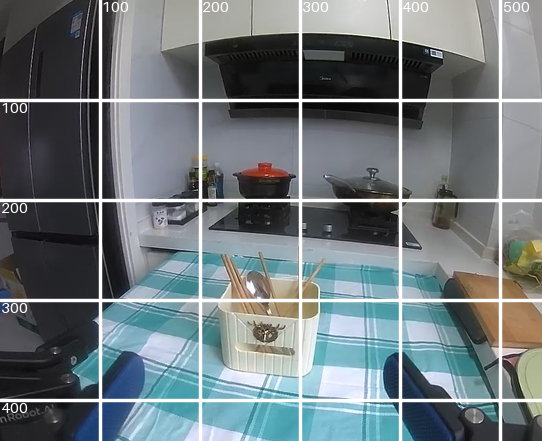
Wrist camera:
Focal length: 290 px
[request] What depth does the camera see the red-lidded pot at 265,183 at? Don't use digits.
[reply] Forty-four inches.
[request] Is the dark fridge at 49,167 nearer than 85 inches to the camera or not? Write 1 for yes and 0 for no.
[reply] 1
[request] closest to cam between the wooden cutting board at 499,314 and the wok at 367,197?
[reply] The wooden cutting board.
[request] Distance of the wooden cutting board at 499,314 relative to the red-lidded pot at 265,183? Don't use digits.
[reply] Thirty-five inches.
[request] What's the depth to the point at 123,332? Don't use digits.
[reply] Twenty-one inches.
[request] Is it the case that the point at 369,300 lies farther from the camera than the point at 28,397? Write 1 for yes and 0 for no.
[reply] 1
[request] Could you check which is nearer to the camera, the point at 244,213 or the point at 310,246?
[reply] The point at 310,246.
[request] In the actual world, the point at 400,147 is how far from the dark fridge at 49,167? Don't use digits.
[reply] Sixty-three inches.
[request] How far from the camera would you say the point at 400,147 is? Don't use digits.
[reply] Fifty-one inches.
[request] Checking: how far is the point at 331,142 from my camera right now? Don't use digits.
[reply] Fifty-three inches.
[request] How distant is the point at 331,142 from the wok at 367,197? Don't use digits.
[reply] Nineteen inches.
